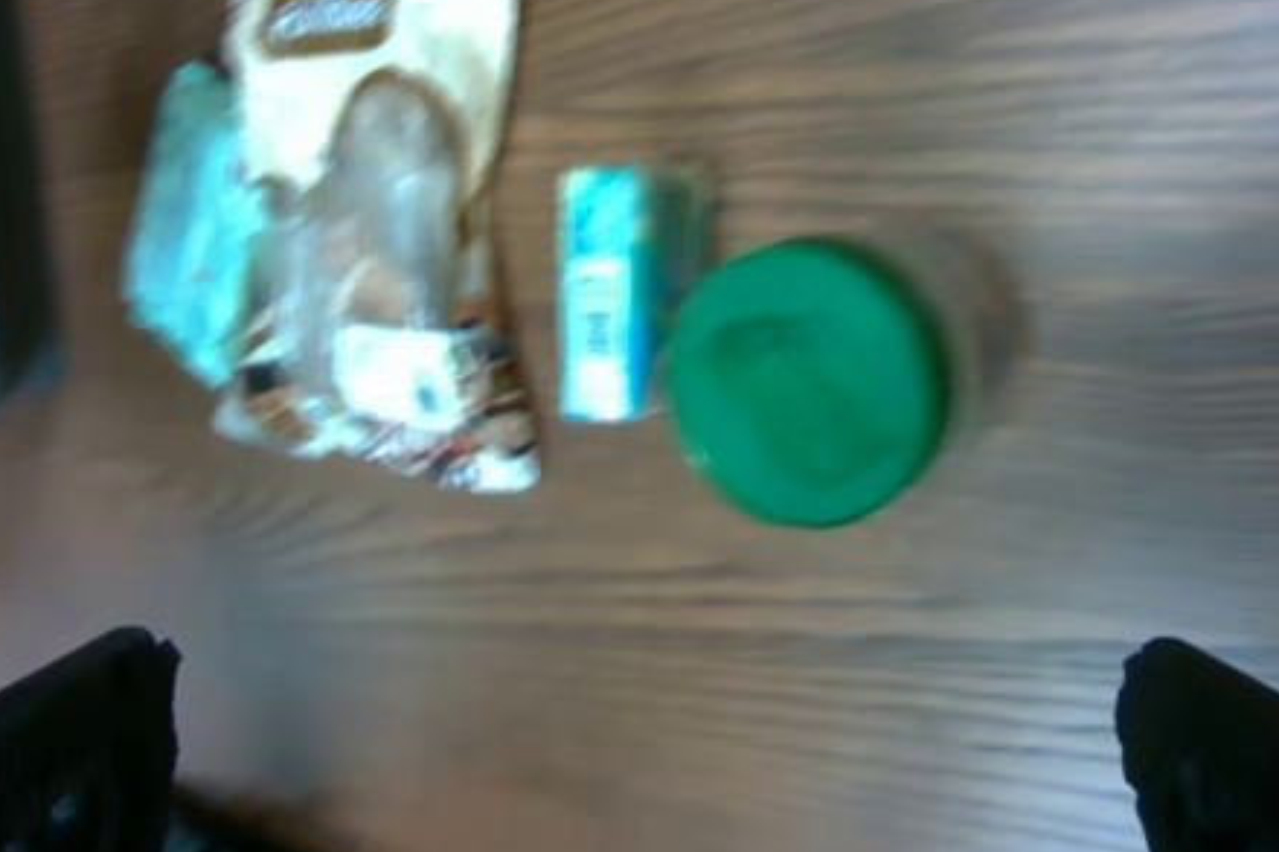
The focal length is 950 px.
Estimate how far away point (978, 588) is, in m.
0.28
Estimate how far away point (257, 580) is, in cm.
48.8
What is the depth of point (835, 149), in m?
0.28
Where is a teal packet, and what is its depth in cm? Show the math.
Pixel: (632, 207)
Opposite edges: (635, 167), (635, 417)
Span in the image = 417 - 167 = 250 px
Physical span ≈ 7.3 cm
Distance from the camera = focal length * physical span / span in the image = 950 * 7.3 / 250 = 27.7 cm
